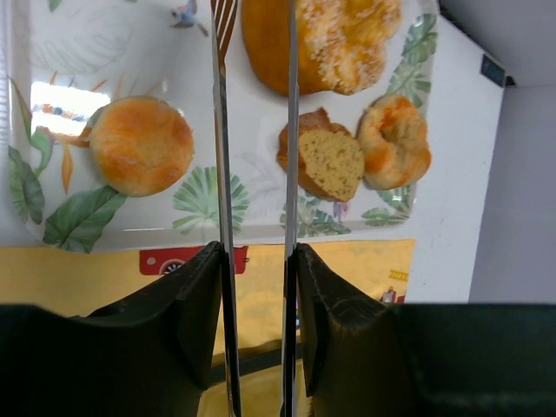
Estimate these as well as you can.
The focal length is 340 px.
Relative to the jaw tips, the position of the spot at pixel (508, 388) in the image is lower.
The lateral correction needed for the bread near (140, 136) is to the left.
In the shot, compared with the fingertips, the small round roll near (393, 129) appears higher.
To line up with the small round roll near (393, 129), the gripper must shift right.
